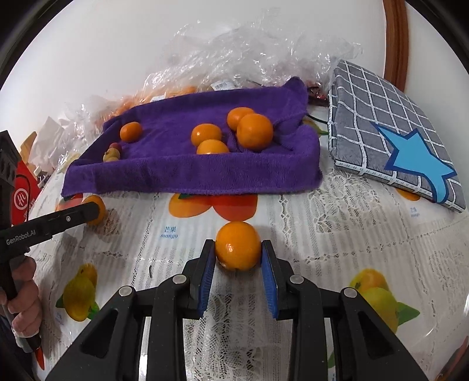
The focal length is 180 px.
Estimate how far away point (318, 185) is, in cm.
16.0
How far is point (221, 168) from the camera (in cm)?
14.9
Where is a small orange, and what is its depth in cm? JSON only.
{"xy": [236, 241], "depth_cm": 10.6}
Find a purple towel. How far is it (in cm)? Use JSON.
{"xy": [163, 161], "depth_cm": 15.4}
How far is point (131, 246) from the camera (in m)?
0.139
